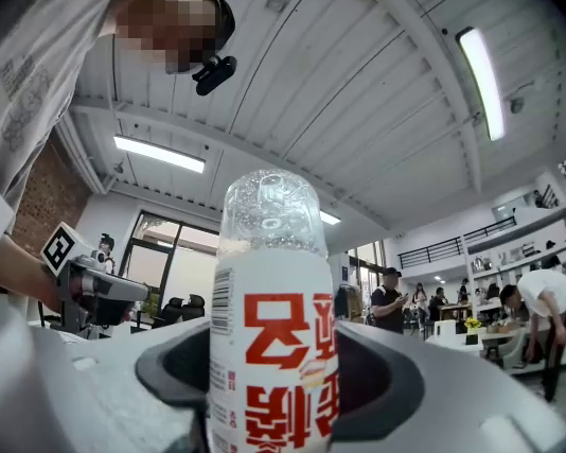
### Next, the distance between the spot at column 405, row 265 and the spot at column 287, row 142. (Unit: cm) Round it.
755

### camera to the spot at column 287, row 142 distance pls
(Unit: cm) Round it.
185

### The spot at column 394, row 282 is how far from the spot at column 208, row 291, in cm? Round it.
332

